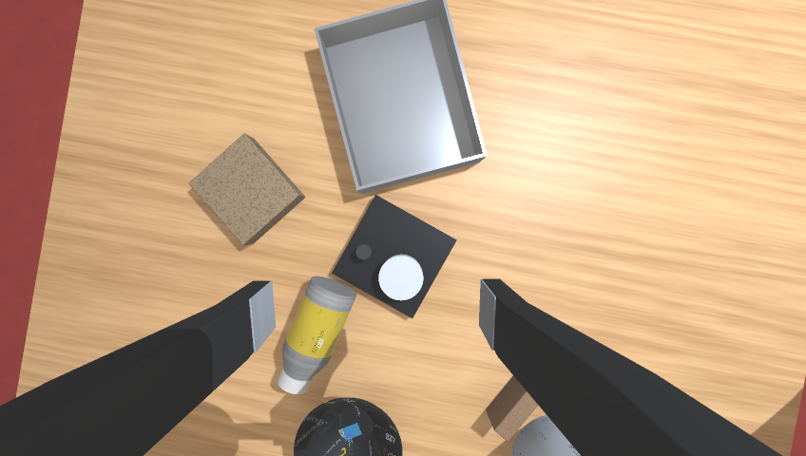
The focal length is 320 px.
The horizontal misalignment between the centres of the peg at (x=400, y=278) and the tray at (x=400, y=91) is 0.171 meters.
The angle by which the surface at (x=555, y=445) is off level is 80 degrees.
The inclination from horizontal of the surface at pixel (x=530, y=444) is 79 degrees.
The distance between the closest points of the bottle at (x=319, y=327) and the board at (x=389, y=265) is 0.005 meters.
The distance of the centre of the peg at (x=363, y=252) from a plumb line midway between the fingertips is 0.030 meters.
